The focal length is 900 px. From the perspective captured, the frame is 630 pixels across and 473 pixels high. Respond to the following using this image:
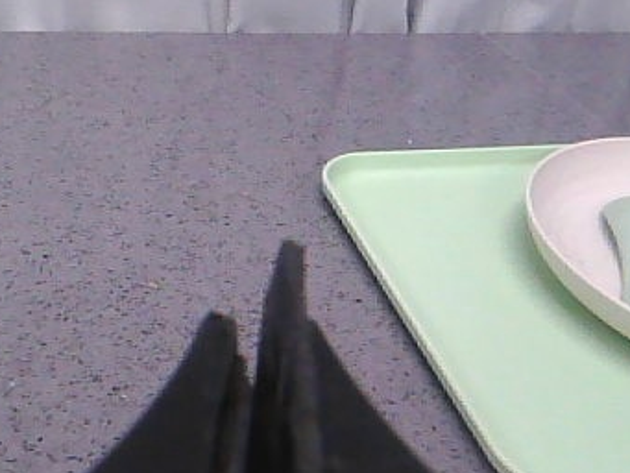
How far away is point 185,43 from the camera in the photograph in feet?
2.311

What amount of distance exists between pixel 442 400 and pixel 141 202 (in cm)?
20.1

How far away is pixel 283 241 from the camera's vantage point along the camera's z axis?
18.86 inches

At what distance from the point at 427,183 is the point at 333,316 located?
0.491 ft

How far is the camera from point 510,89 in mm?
705

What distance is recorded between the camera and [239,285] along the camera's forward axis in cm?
44.1

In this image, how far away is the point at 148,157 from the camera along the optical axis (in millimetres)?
540

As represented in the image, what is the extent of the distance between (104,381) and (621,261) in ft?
0.891

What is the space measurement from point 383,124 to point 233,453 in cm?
53.7

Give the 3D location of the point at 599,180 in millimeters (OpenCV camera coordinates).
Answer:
(169, -34, 549)

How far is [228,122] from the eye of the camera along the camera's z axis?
593mm

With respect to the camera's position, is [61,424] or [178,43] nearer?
[61,424]

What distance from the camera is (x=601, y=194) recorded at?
0.543 metres

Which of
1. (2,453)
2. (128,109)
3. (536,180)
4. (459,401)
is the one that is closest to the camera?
(2,453)

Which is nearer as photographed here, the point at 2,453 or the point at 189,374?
the point at 189,374

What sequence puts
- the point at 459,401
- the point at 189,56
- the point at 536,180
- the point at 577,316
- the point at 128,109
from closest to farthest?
the point at 459,401
the point at 577,316
the point at 536,180
the point at 128,109
the point at 189,56

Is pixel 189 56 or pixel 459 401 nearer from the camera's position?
pixel 459 401

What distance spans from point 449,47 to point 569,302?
364 millimetres

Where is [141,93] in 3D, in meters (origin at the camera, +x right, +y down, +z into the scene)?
(-0.120, -0.099, 0.615)

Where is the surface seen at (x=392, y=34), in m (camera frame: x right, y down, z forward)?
(0.068, -0.177, 0.786)

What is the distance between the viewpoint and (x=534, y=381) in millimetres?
406

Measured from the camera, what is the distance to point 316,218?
0.501 m

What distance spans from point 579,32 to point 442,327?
513 millimetres
